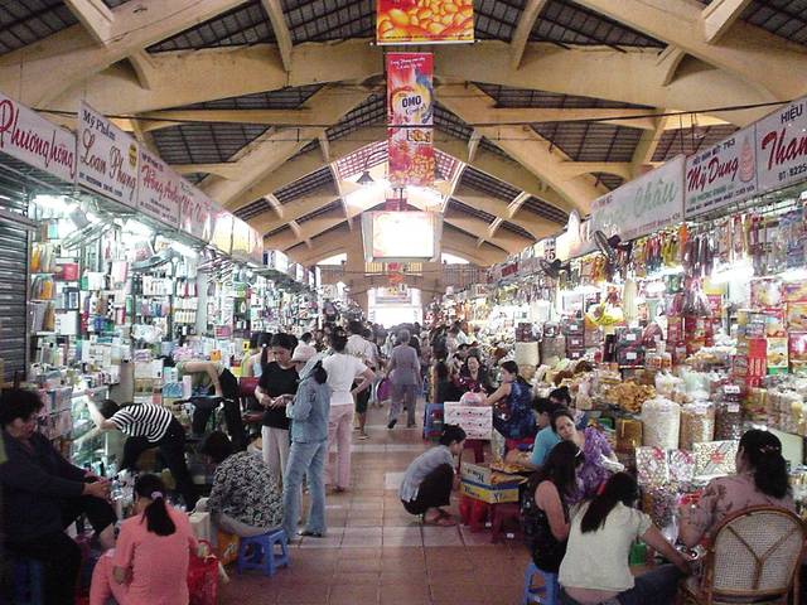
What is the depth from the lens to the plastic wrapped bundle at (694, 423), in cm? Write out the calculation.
Edges: (691, 402), (691, 449)
Physical size parallel to the image plane ≈ 36.5 cm
Size in the image = 449 − 402 = 47 px
Focal length ≈ 730 px
Distance from the camera = focal length × physical size / size in the image = 730 × 36.5 / 47 = 566.9 cm
